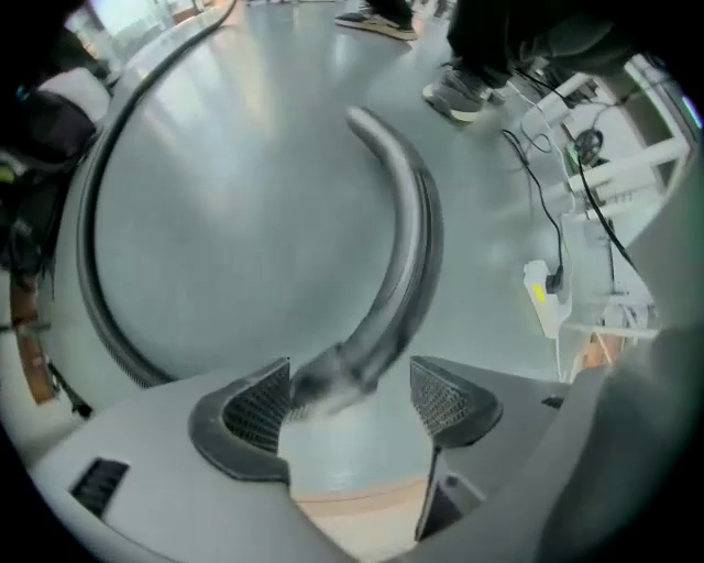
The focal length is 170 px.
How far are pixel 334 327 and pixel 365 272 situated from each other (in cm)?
6.7

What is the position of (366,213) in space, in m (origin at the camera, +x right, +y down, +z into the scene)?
(0.016, -0.072, 0.179)

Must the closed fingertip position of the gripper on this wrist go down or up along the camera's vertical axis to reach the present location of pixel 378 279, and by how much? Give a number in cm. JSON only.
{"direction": "up", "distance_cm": 5.1}

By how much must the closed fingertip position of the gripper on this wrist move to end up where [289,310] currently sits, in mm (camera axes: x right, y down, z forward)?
(-71, -20, 51)

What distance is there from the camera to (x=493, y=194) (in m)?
0.223

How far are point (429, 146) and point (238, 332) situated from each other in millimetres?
357

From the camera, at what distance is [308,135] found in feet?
0.547

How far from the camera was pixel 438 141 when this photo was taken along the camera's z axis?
0.208 meters

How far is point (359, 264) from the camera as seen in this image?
17.8 centimetres

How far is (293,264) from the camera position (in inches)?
6.56

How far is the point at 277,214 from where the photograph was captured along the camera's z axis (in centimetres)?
16.3

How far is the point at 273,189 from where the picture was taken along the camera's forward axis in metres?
0.163

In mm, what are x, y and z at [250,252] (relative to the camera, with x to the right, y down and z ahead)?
(-107, -26, 157)

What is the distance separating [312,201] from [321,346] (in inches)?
6.16

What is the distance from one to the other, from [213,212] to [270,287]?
113 millimetres

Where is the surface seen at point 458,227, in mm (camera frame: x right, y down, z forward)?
(145, -70, 202)

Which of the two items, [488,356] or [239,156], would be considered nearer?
[239,156]

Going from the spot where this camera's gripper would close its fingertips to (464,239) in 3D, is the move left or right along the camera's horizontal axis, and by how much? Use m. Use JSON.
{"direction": "right", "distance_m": 0.147}

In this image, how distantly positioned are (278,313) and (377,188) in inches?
6.98

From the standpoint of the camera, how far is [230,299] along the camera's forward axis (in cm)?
15.0

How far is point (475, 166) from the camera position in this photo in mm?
221

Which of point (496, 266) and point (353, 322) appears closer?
point (353, 322)

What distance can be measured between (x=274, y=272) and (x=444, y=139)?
0.334 meters

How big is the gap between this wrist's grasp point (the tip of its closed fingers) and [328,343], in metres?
0.068
